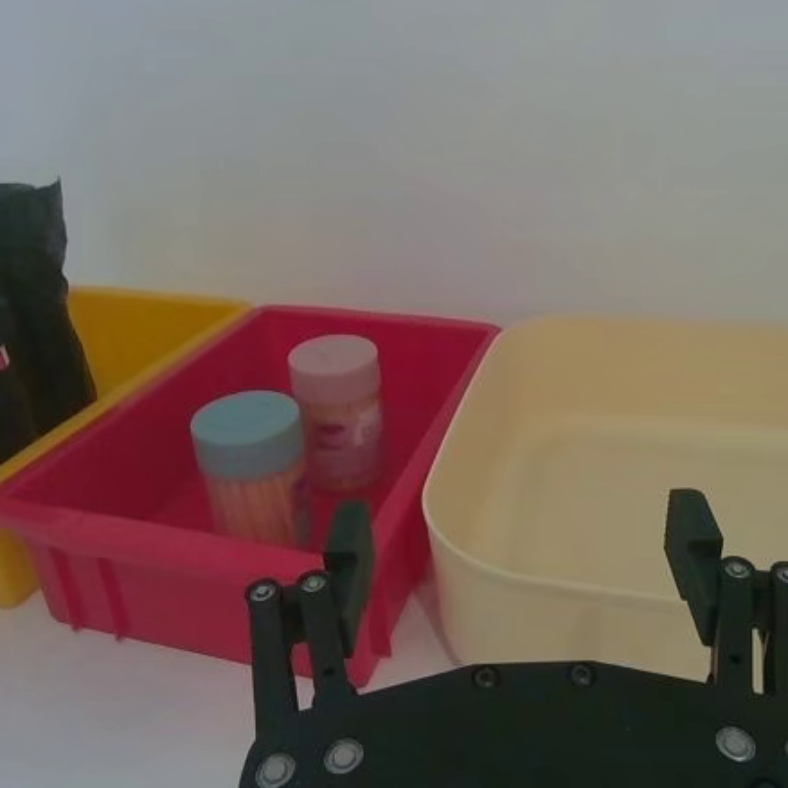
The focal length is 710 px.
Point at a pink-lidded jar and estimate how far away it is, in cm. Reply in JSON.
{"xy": [335, 375], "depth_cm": 37.7}
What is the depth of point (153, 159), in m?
0.569
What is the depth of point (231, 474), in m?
0.317
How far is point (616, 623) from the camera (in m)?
0.234
